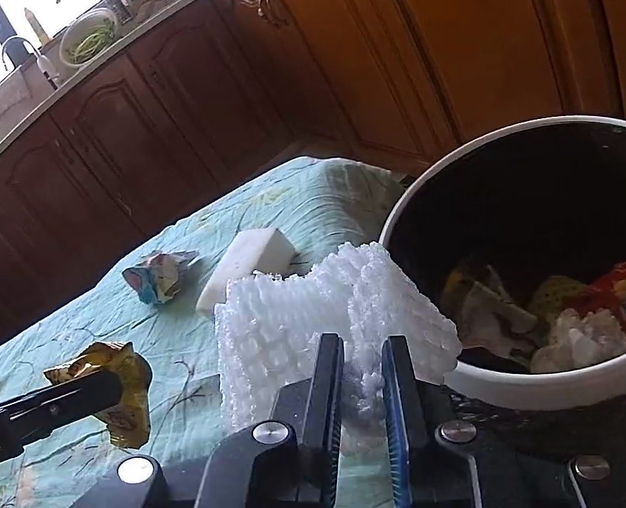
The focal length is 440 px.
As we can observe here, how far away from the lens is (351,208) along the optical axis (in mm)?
401

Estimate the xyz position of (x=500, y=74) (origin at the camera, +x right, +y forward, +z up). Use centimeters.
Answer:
(29.4, 61.3, 28.5)

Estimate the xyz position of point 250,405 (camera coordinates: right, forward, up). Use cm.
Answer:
(-2.0, 13.4, -4.8)

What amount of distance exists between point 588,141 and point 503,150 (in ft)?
0.20

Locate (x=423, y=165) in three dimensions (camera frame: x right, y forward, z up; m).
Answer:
(0.271, 1.050, 0.217)

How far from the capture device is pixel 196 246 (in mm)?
473

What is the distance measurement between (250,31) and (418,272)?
1.31 metres

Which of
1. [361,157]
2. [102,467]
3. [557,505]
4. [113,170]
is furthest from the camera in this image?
[113,170]

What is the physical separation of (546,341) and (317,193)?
0.779 ft

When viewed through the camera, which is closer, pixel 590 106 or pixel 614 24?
pixel 614 24

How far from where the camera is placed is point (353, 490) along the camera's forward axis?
192 millimetres

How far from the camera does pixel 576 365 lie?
0.21m

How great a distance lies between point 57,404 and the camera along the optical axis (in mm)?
170

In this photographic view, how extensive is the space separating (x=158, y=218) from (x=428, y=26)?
4.131 ft

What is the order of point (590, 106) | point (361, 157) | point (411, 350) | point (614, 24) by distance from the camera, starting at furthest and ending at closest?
1. point (361, 157)
2. point (590, 106)
3. point (614, 24)
4. point (411, 350)

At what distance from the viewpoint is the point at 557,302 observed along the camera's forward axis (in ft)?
1.02

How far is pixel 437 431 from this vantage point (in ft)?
0.26

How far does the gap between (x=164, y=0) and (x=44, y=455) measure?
1.86 metres

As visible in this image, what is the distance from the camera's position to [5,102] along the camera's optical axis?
158.8 centimetres

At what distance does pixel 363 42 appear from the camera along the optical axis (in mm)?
867

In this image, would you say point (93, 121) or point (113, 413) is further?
point (93, 121)

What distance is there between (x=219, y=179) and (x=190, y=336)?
1.38 metres
